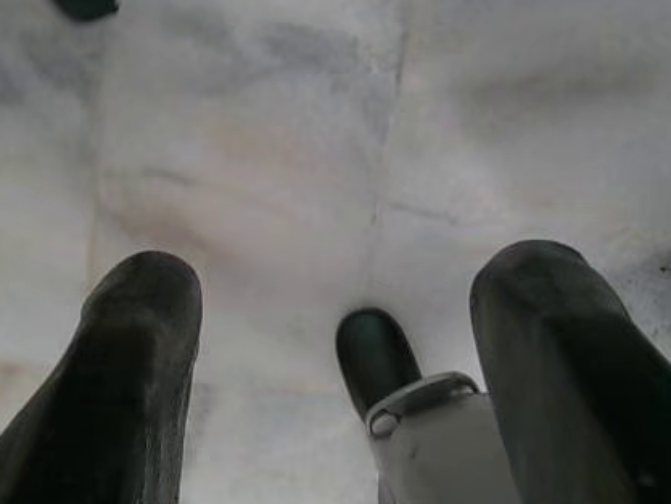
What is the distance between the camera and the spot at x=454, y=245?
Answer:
approx. 61.8 cm
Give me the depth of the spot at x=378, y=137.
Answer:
approx. 60.9 cm
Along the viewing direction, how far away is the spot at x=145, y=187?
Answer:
approx. 61.3 cm
